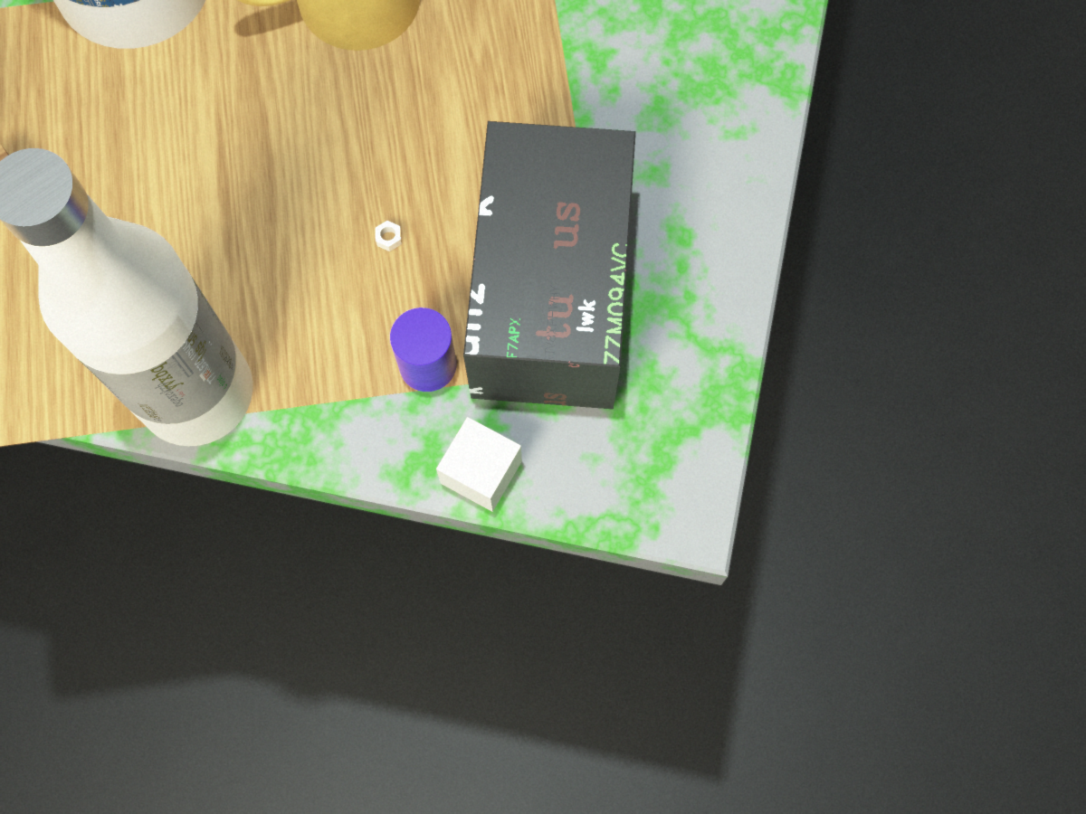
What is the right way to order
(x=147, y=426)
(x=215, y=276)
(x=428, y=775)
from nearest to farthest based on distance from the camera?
1. (x=147, y=426)
2. (x=215, y=276)
3. (x=428, y=775)

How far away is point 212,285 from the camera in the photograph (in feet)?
2.32

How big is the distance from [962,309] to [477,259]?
2.897ft

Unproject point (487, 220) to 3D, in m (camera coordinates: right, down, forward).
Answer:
(-0.027, -0.089, 0.643)

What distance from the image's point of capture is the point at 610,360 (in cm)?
62.2

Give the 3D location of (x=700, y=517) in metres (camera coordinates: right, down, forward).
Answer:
(0.078, 0.055, 0.670)

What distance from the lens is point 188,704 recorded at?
127.3cm

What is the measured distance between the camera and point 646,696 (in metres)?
1.27

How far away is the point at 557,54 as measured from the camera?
747 mm

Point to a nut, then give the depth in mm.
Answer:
[385,229], 712 mm

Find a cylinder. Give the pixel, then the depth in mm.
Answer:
(423,349), 651 mm

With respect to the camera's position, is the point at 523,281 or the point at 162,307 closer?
the point at 162,307

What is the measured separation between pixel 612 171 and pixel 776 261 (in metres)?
0.11

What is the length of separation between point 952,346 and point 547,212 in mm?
843

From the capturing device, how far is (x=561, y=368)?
63.1 centimetres

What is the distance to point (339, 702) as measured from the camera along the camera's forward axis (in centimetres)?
127.3

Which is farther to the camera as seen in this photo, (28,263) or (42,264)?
(28,263)

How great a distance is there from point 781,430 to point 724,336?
2.202ft

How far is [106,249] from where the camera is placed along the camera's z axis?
50.7 centimetres
